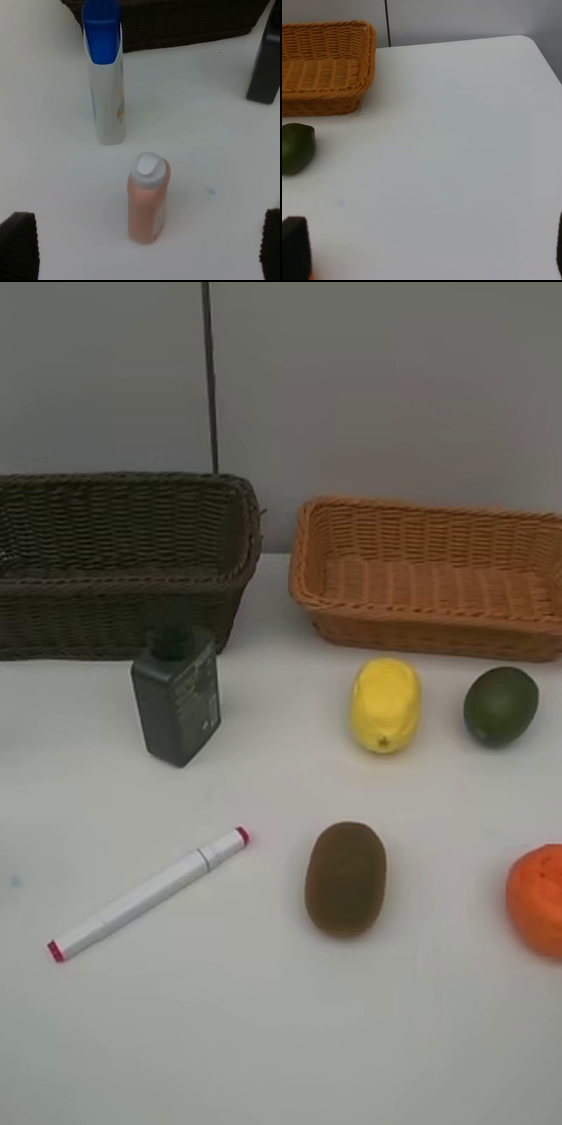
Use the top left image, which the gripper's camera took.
axial distance tip to the pink bottle near column 148, row 198 (millimeters):
162
estimated depth of the blue-capped bottle near column 105, row 69 (millimeters):
346
range to the black bottle near column 275, row 50 from gripper tips (millimeters):
344
the blue-capped bottle near column 105, row 69 left/right of gripper:
left
